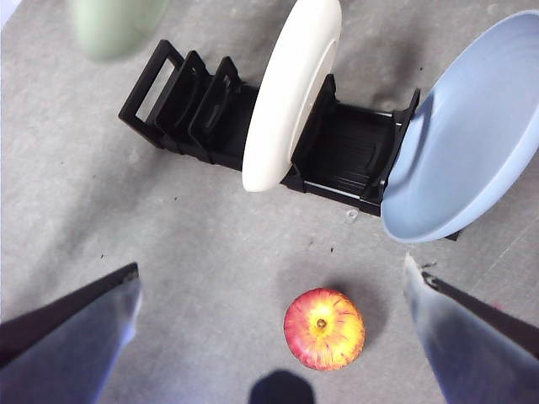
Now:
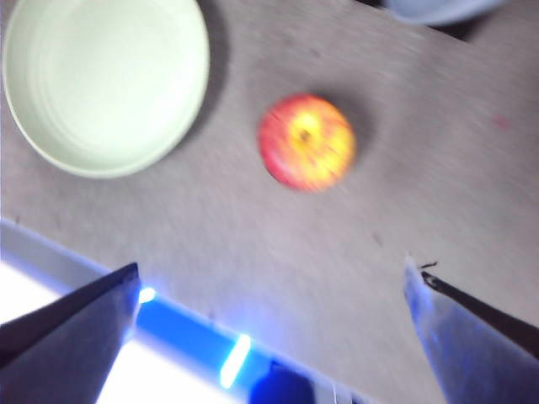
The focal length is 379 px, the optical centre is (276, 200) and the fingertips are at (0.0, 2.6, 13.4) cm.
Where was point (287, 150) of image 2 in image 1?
[306, 335]
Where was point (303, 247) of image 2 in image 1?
out of view
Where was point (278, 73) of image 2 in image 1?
[303, 265]
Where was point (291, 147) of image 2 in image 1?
[310, 333]
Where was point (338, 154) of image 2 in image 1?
[349, 340]
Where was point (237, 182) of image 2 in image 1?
[269, 359]
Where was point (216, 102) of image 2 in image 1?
[255, 289]
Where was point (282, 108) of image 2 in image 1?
[302, 298]
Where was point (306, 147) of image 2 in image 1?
[322, 333]
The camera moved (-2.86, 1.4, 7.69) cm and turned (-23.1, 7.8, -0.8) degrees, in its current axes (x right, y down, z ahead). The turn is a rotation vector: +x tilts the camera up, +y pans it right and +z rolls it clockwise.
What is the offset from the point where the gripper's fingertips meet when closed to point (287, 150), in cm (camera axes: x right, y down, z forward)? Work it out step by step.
In image 1: (306, 335)
Lens distortion: small
Corrected for the turn = (306, 335) rotated by (23.1, -7.8, 0.8) degrees = (253, 177)
Shift in x = 253 - 287 = -34 px
Pixels from centre = 253 - 276 = -23 px
Depth = (focal length * move right - pixels from centre * move ahead) / shift = (379 * (-2.86) - (-23) * 7.69) / (-34) = (-1083.94 - (-176.87)) / (-34) = -907.07 / (-34) = 26.7 cm
Right of the camera = (x - centre x) * depth / focal length = (287 - 276) * 26.7 / 379 = 0.8 cm
Down from the camera = (y - centre y) * depth / focal length = (150 - 200) * 26.7 / 379 = -3.5 cm
From the fingertips = (right, down, depth) - fingertips = (0.8, -3.5, 26.7) - (0.0, 2.6, 13.4) = (0.8, -6.1, 13.3) cm
Is that point where the fingertips would close? no
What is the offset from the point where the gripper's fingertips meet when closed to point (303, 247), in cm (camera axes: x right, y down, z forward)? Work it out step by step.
In image 1: out of view, so can't triangulate
Estimated depth ≈ 33.3 cm
Right of the camera = (x - centre x) * depth / focal length = (303 - 276) * 33.3 / 379 = 2.4 cm
Down from the camera = (y - centre y) * depth / focal length = (247 - 200) * 33.3 / 379 = 4.1 cm
From the fingertips = (right, down, depth) - fingertips = (2.4, 4.1, 33.3) - (0.0, 2.6, 13.4) = (2.4, 1.5, 19.9) cm
Is that point where the fingertips would close? no
